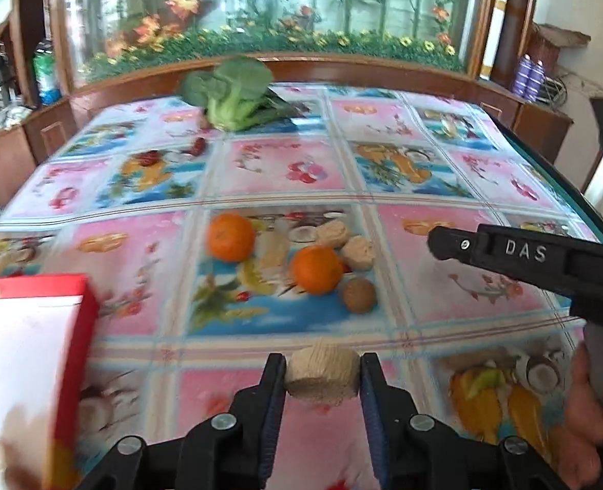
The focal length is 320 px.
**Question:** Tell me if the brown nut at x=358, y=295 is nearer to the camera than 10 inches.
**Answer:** yes

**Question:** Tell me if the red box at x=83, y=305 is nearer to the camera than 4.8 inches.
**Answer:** no

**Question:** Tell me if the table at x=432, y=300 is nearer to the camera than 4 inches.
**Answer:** no

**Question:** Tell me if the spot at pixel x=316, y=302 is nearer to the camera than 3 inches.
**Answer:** no

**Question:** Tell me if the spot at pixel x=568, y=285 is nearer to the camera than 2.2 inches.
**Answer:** no

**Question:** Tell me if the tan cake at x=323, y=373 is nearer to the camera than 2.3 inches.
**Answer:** no

